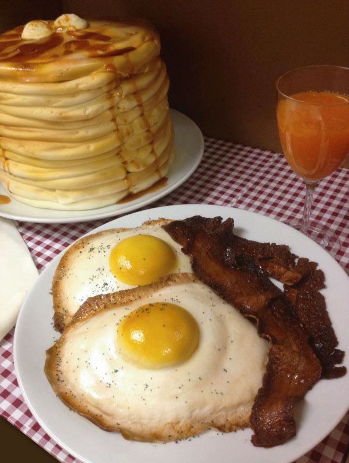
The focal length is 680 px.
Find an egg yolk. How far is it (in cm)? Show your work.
Pixel: (157, 336)
Opposite edges: (118, 341), (199, 331)
Apparent size = √((199 − 118)² + (341 − 331)²) = 82 px
Physical size ≈ 5.6 cm
Distance from the camera = focal length × physical size / apparent size = 680 × 5.6 / 82 = 46.4 cm
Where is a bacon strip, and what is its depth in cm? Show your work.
Pixel: (268, 321)
Opposite edges: (202, 218), (295, 431)
Apparent size = √((295 − 202)² + (431 − 218)²) = 232 px
Physical size ≈ 17.3 cm
Distance from the camera = focal length × physical size / apparent size = 680 × 17.3 / 232 = 50.7 cm
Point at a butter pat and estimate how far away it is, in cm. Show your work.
Pixel: (69, 23)
Opposite edges: (53, 23), (87, 23)
Apparent size = 87 − 53 = 34 px
Physical size ≈ 3.2 cm
Distance from the camera = focal length × physical size / apparent size = 680 × 3.2 / 34 = 64.0 cm
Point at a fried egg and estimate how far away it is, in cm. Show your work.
Pixel: (159, 360)
Opposite edges: (47, 360), (266, 362)
Apparent size = √((266 − 47)² + (362 − 360)²) = 219 px
Physical size ≈ 15.0 cm
Distance from the camera = focal length × physical size / apparent size = 680 × 15.0 / 219 = 46.6 cm
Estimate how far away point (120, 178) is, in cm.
62.6
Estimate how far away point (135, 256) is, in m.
0.517
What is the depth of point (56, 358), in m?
0.485
